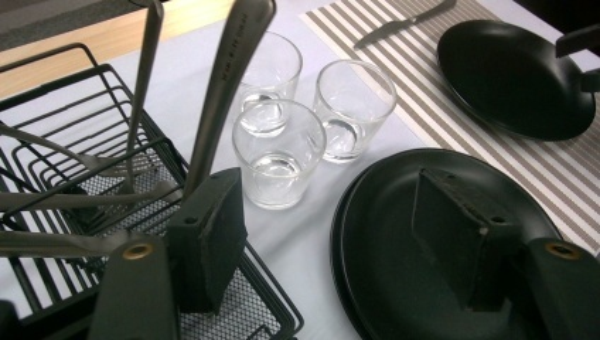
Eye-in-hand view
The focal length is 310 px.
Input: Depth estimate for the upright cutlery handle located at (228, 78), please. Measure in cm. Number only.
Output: 13.2
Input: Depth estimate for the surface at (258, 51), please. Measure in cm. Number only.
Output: 30.4
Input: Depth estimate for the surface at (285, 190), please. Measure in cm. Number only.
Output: 25.4
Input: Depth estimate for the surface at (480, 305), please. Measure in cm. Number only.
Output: 7.3
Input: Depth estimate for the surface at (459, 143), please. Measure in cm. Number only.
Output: 36.7
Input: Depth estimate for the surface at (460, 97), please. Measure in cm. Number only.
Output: 36.8
